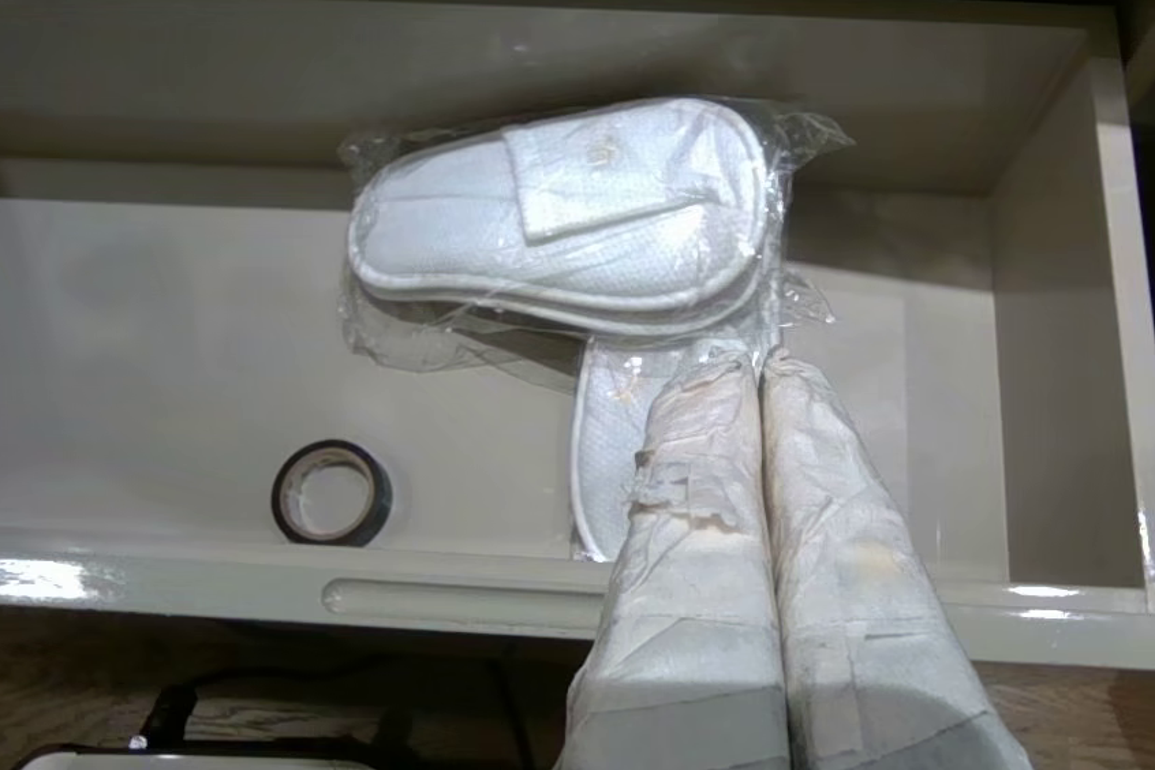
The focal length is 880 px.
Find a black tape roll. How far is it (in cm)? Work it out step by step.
Position in the image: (325, 453)
Endpoints: (274, 489), (391, 495)
Apparent size = √((391 − 274)² + (495 − 489)²) = 117 px
Actual size ≈ 6.3 cm
Distance = focal length × actual size ÷ apparent size = 880 × 6.3 ÷ 117 = 47.4 cm
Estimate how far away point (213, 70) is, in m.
0.489
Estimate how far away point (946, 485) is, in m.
0.463
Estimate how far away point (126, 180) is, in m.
0.529
